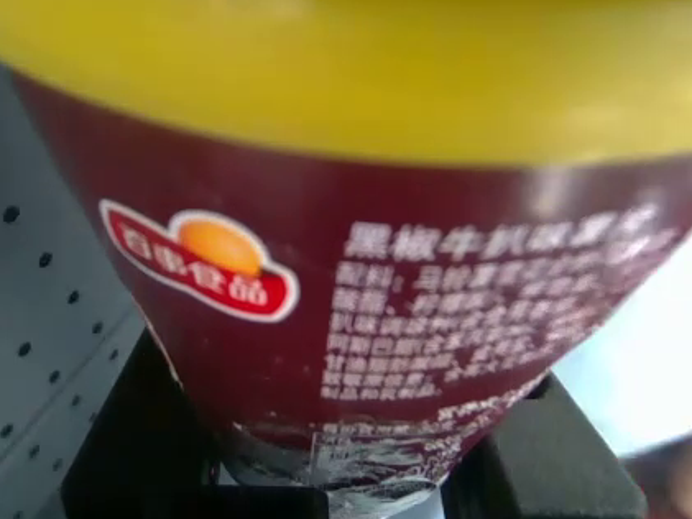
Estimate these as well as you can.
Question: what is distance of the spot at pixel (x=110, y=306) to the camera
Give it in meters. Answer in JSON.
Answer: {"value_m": 0.212}

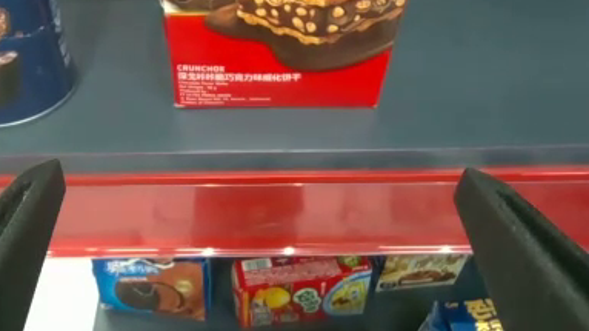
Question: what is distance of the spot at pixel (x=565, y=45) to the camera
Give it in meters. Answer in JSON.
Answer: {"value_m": 0.286}

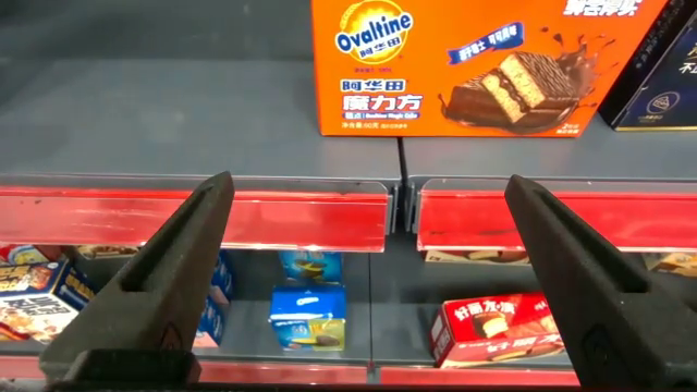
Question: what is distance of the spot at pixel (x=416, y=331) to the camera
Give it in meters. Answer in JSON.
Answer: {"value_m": 0.563}

